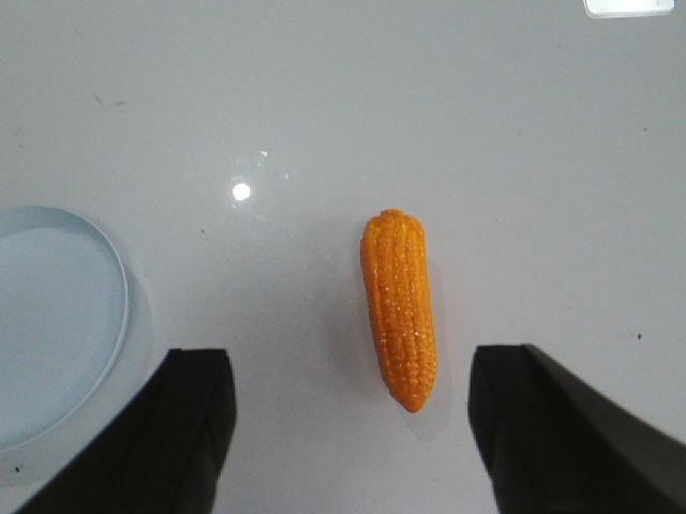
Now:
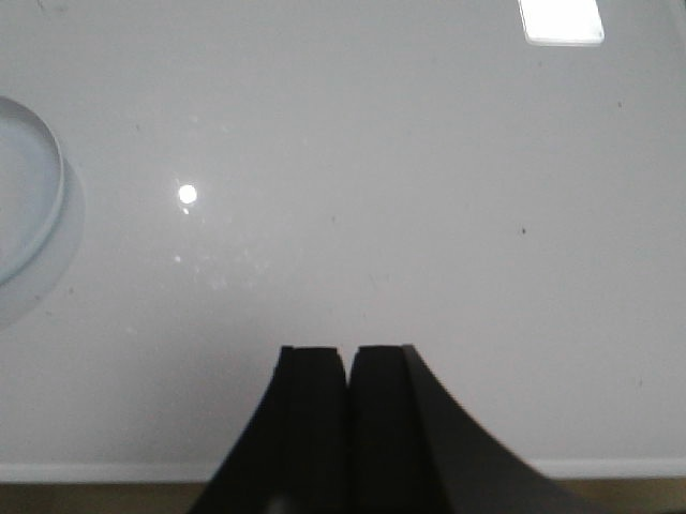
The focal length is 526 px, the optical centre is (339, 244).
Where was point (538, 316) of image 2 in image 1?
hidden
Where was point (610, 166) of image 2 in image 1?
out of view
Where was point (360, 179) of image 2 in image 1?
[442, 275]
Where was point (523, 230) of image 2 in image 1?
[636, 331]
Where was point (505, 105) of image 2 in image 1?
[602, 173]
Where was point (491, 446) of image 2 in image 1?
on the gripper
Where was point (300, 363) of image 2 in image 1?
on the gripper
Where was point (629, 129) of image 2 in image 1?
out of view
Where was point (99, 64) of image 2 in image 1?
[154, 156]
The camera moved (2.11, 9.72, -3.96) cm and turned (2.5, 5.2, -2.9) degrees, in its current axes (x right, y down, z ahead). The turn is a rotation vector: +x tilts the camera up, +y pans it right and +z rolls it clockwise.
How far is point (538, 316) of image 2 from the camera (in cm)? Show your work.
Match in image 1: hidden, so can't triangulate
Depth ≈ 39.0 cm
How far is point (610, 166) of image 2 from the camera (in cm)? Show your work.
Match in image 1: out of view, so can't triangulate
Depth ≈ 45.2 cm
